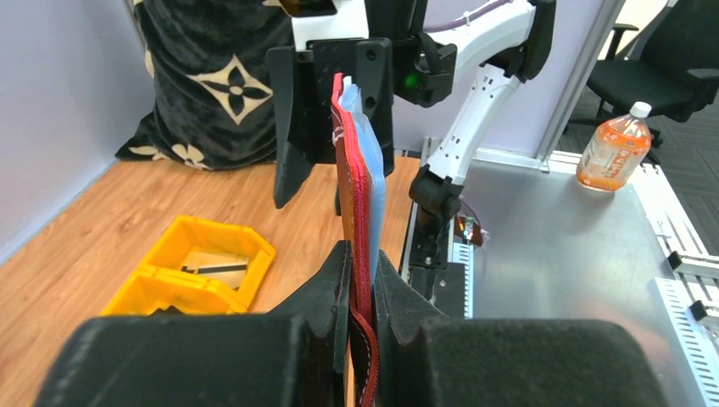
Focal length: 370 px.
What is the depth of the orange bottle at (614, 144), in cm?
75.4
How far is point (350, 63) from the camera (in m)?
0.269
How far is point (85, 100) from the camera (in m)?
0.787
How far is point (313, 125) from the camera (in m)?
0.303
